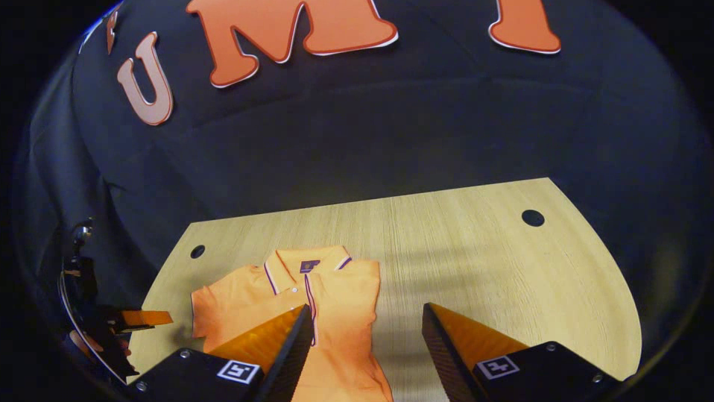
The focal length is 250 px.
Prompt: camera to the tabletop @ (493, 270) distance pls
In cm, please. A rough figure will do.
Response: 34

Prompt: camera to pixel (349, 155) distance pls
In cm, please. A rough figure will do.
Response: 50

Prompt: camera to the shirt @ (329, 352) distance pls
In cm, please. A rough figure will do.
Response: 28

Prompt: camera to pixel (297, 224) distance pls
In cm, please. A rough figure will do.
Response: 56

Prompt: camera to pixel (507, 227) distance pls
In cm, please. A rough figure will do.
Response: 41

